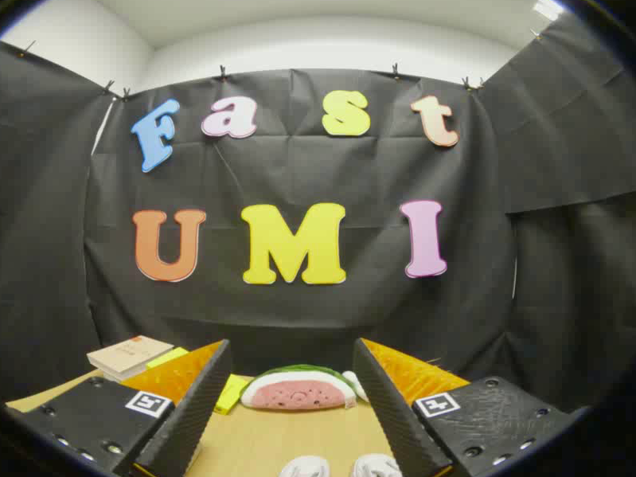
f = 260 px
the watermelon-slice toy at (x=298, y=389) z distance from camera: 52.6 centimeters
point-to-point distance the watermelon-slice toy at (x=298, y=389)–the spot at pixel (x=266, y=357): 33.4 centimeters
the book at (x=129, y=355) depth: 54.0 centimeters
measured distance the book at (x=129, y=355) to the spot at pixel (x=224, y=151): 90.5 centimeters
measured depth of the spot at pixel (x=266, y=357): 82.2 centimeters
